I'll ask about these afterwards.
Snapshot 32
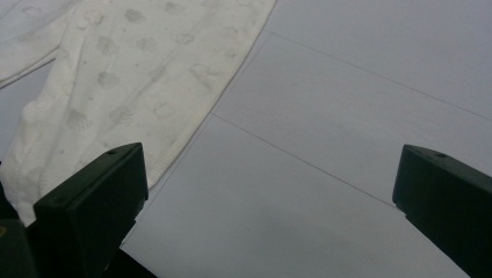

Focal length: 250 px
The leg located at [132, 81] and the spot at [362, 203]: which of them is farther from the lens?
That would be the leg located at [132, 81].
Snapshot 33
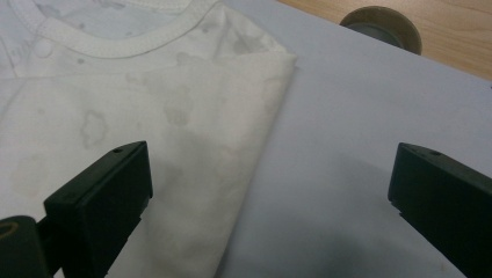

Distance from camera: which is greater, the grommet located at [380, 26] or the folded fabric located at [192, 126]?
The grommet is more distant.
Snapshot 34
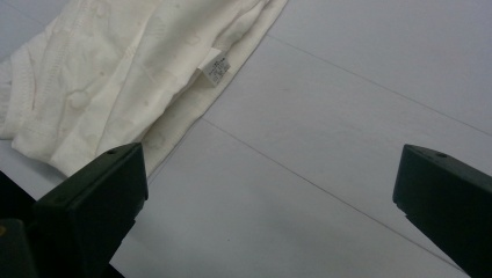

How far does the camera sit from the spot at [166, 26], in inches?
Approximately 6.4 in.
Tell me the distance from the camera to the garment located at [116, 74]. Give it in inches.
6.5 in from the camera.
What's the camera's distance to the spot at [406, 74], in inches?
Looks like 7.5 in.
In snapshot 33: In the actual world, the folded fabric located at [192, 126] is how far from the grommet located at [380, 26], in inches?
They're about 5.1 in apart.
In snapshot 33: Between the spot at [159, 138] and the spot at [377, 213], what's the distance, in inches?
Just about 4.0 in.
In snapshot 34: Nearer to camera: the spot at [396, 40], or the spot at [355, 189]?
That's the spot at [355, 189].
